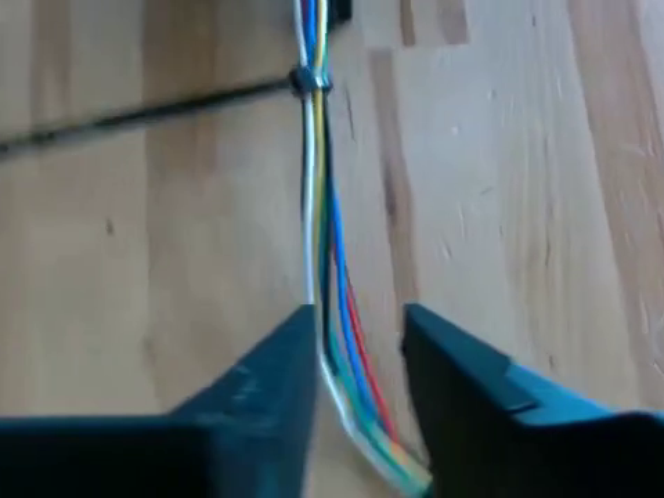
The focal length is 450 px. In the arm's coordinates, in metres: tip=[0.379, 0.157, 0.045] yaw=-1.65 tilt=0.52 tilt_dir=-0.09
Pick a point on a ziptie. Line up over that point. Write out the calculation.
Ziptie: pixel (311, 80)
Going straight down, the gripper lands at: (348, 323)
Error right in the picture ≈ -0.015 m
Error up in the picture ≈ 0.095 m
Picture right, in the arm's axes = (cos(yaw), sin(yaw)) = (cos(-1.65), sin(-1.65)) = (-0.079, -0.997)
Picture up, in the arm's axes = (-sin(yaw), cos(yaw)) = (0.997, -0.079)
Move = error right × picture right + error up × picture up = -0.015 × (-0.079, -0.997) + 0.095 × (0.997, -0.079) = (0.096, 0.007) m
Goal = tip + move = (0.379, 0.157) + (0.096, 0.007) = (0.475, 0.164) m
Length of the move = √(0.096² + 0.007²) = 0.096 m
Lined up before the move (within 0.02 m)? 0.096 ≥ 0.02, so no
